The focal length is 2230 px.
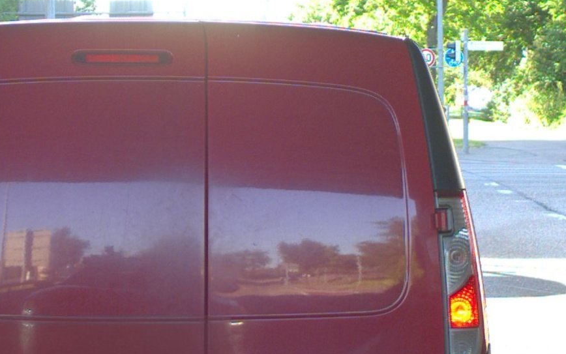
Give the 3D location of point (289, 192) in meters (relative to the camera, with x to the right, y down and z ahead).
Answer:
(0.02, 0.04, 5.13)

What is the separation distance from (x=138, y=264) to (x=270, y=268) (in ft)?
1.00

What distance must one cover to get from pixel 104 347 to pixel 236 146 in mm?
551

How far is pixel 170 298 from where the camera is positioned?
5.05 metres

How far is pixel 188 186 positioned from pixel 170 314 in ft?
0.96

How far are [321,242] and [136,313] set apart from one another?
45cm

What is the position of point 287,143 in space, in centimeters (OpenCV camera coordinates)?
(1, -8, 516)

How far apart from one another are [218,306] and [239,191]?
0.27 meters

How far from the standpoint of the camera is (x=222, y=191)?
5107 millimetres

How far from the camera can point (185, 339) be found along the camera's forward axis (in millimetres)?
5109

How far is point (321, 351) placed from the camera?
5.13 metres

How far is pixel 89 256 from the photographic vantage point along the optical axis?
5.11m

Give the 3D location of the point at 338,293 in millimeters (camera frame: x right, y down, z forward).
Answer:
(129, 265, 5137)

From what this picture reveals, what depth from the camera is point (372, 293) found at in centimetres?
514

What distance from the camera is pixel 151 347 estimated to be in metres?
5.06

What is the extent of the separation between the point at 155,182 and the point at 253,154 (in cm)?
24

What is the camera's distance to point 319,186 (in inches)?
202

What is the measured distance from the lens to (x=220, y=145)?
16.8 ft
